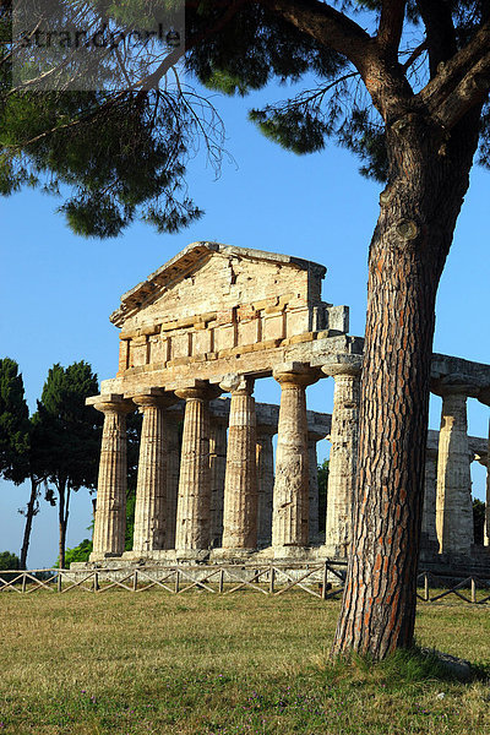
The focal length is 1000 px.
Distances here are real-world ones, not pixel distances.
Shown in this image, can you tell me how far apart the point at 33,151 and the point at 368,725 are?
11.9 meters

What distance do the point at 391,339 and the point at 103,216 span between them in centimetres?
882

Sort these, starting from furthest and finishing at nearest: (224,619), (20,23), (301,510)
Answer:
(301,510) → (224,619) → (20,23)

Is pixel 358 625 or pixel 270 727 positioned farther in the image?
pixel 358 625

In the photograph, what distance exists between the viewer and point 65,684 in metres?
12.7

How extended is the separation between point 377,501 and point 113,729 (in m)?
4.26

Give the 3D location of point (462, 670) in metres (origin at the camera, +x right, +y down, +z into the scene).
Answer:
(2.72, 3.79, 12.51)

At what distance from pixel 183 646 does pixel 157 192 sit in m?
8.64

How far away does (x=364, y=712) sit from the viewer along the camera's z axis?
10828mm

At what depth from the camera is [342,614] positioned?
12688 millimetres

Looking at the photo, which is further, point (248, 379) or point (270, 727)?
point (248, 379)

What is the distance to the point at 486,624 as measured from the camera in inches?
819

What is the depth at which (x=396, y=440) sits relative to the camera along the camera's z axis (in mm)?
12719

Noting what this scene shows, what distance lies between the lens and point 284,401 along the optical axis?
105ft

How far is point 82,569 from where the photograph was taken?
35.7 meters

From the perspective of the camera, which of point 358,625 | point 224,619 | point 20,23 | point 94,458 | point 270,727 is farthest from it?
point 94,458

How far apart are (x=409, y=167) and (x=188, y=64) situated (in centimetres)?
665

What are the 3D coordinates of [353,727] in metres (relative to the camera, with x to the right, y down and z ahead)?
(1.14, 3.77, 10.49)

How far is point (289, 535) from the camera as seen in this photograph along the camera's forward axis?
101 ft

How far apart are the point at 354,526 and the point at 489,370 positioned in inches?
870

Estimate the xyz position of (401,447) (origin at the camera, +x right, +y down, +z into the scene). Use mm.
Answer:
(1981, 1018, 12703)

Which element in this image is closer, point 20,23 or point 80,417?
point 20,23

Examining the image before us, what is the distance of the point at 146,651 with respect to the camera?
1625 centimetres
